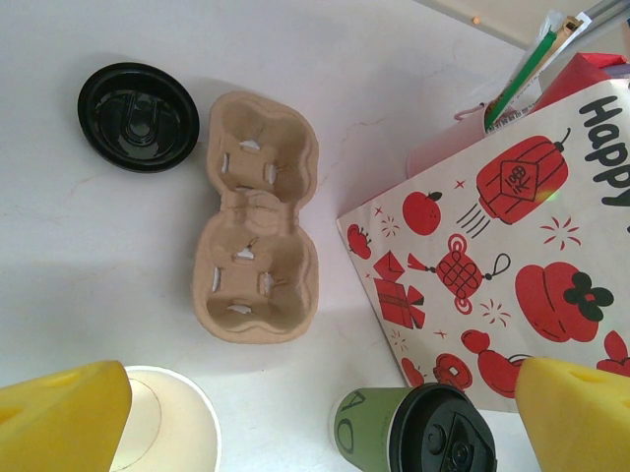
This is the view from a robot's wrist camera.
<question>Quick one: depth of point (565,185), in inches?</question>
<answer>Approximately 9 in.</answer>
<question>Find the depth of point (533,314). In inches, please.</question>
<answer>10 in.</answer>
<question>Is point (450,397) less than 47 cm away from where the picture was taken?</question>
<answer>yep</answer>
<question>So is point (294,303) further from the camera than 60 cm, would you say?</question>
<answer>nope</answer>
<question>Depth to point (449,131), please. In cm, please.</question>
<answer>Roughly 44 cm.</answer>
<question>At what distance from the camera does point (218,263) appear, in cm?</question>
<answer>Depth: 33 cm.</answer>
